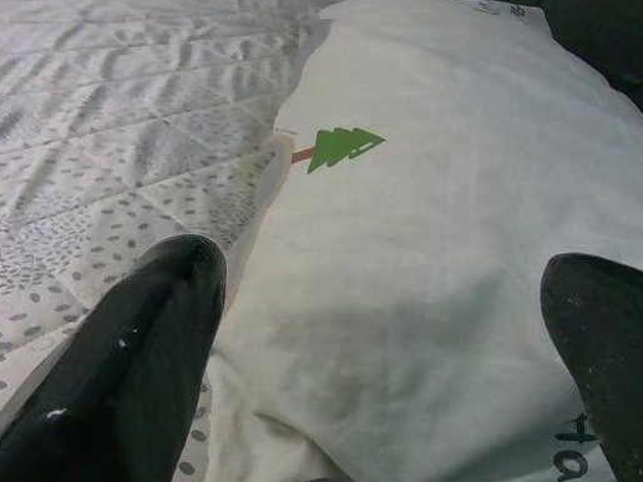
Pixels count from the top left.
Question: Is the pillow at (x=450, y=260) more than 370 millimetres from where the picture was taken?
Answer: nope

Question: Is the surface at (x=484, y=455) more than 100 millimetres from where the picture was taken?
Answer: yep

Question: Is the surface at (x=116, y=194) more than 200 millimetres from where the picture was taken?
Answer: yep

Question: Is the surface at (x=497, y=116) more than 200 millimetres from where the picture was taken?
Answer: yep

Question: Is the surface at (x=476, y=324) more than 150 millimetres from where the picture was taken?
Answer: yep

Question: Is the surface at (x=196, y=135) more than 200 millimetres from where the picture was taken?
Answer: yep

